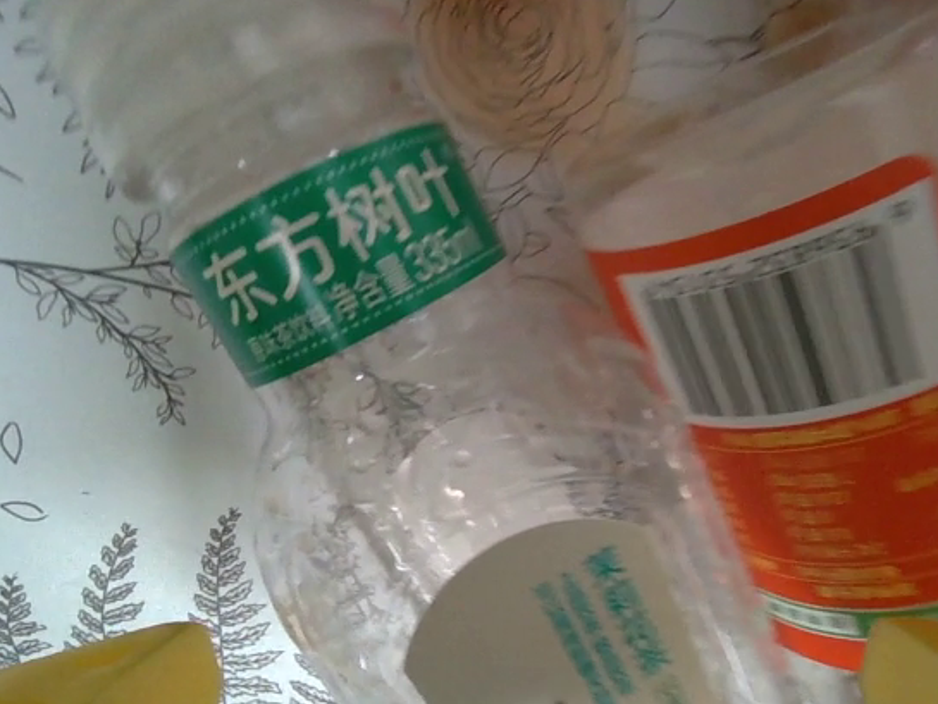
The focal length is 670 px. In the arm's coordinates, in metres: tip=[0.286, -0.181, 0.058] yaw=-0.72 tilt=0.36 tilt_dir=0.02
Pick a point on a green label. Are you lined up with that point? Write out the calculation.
Green label: at (372, 233)
Spot straight below the gripper: (538, 650)
Offset right in the picture ≈ -0.019 m
Offset up in the picture ≈ 0.057 m
Picture right, in the arm's axes = (cos(yaw), sin(yaw)) = (cos(-0.72), sin(-0.72)) = (0.752, -0.659)
Picture up, in the arm's axes = (-sin(yaw), cos(yaw)) = (0.659, 0.752)
Move = offset right × picture right + offset up × picture up = -0.019 × (0.752, -0.659) + 0.057 × (0.659, 0.752) = (0.023, 0.055) m
New position = tip + move = (0.286, -0.181) + (0.023, 0.055) = (0.309, -0.126) m
Length of the move = √(0.023² + 0.055²) = 0.060 m
Lined up (within 0.02 m)? 0.060 ≥ 0.02, so no
